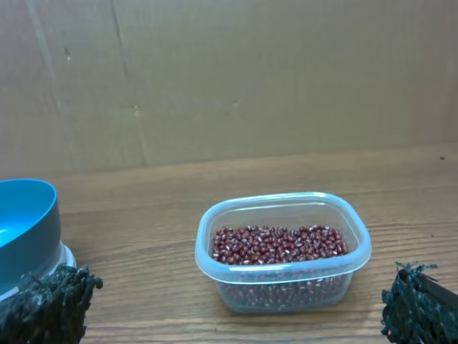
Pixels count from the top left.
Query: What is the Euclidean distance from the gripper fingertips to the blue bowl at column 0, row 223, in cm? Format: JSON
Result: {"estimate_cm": 40.1}
